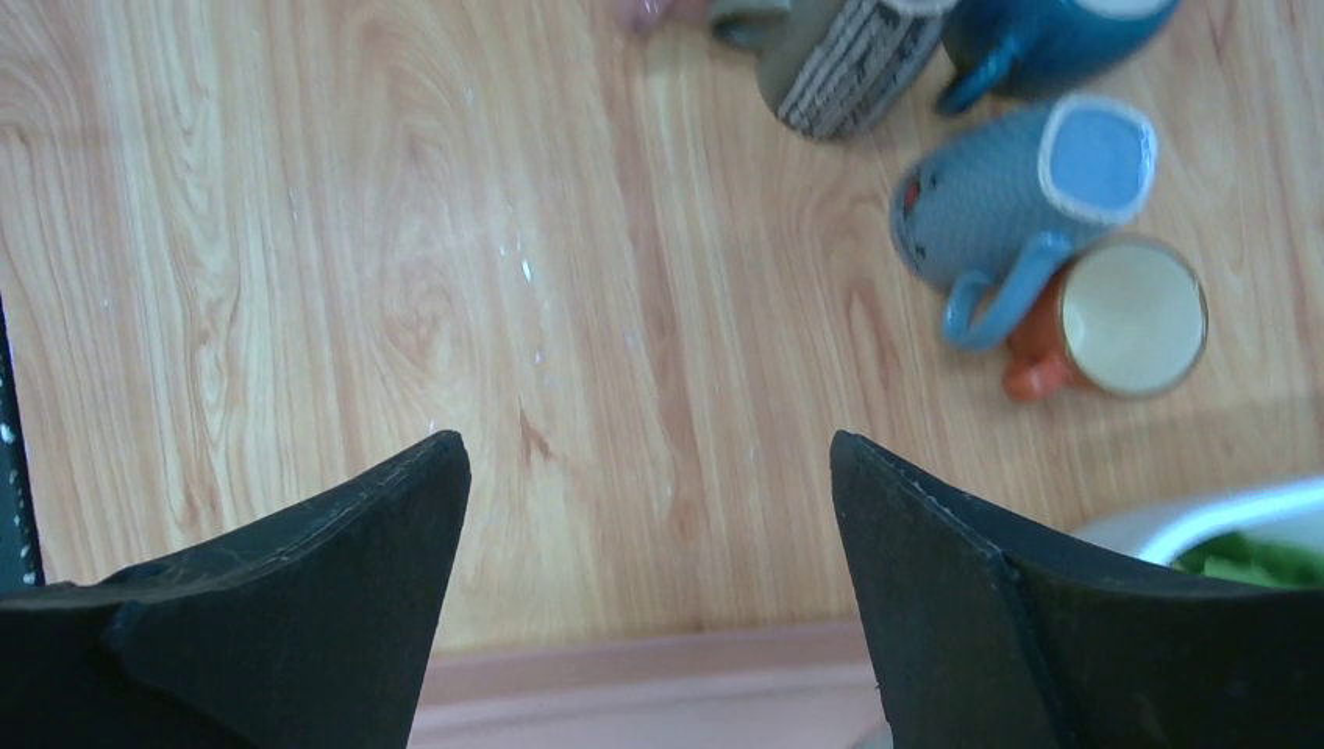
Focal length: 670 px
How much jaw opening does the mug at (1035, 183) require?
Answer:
6.5 cm
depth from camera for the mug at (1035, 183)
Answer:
22.7 cm
